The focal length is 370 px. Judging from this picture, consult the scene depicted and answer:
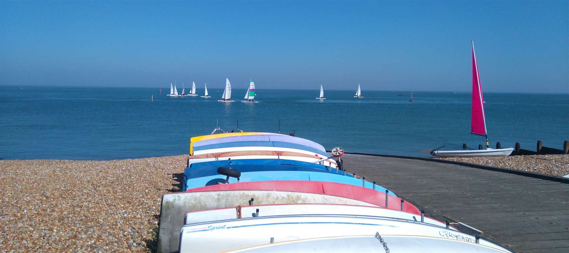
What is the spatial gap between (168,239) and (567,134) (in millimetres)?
37222

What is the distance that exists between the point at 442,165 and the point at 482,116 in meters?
7.58

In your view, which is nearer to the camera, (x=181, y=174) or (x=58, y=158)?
(x=181, y=174)

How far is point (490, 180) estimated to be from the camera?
26.9 feet

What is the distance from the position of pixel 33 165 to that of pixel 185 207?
10.4 metres

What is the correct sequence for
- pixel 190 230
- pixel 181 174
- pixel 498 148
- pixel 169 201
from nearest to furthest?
1. pixel 190 230
2. pixel 169 201
3. pixel 181 174
4. pixel 498 148

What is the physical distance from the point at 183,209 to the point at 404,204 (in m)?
2.93

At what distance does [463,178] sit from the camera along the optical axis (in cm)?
851

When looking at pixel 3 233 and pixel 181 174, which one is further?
pixel 181 174

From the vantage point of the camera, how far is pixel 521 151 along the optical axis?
17.7m

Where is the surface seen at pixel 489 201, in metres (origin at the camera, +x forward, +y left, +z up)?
(6.61, -3.69, -1.35)

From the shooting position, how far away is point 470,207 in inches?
248

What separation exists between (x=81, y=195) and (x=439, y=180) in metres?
7.47

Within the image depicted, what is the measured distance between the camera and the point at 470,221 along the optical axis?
5.59 meters

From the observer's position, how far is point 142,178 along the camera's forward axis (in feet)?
28.7

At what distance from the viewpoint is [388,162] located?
437 inches

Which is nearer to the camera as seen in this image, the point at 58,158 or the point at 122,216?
the point at 122,216

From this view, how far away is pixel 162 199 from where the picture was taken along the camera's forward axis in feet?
13.9

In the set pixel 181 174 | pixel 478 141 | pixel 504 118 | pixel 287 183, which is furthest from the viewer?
pixel 504 118

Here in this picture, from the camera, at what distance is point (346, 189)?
5266mm

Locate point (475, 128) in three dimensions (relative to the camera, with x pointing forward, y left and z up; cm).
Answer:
(1717, -891, -9)

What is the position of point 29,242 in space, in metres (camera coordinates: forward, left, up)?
(4.59, 3.19, -1.45)

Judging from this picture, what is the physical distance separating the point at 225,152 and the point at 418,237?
6.64m
